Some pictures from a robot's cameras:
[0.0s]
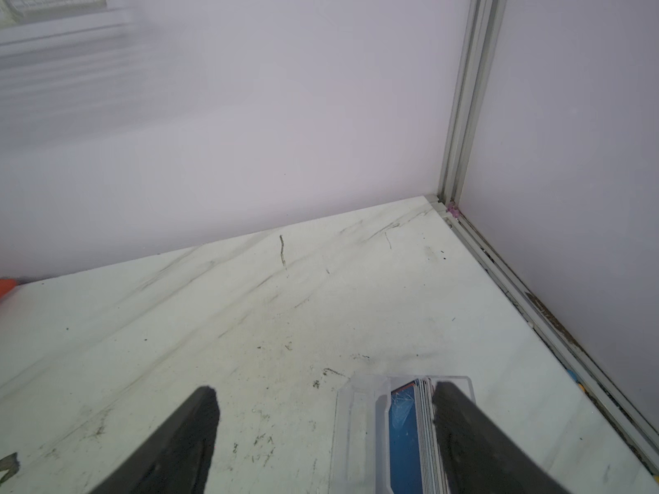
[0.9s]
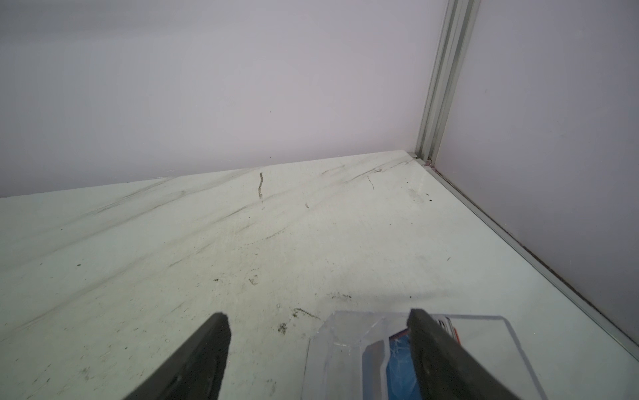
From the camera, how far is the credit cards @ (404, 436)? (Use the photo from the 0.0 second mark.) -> 229 mm
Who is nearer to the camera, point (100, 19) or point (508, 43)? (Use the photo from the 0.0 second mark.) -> Point (100, 19)
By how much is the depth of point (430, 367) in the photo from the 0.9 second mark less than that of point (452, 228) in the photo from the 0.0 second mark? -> 409 mm
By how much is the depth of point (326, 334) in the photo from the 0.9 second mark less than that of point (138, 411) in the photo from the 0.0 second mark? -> 116 mm
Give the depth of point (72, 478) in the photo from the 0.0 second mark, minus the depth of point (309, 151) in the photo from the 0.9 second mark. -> -177 mm
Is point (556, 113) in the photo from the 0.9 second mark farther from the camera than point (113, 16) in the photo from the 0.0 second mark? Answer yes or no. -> No
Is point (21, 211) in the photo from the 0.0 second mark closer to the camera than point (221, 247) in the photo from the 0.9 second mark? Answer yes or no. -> No
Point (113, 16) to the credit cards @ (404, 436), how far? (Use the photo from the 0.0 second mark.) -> 514 mm
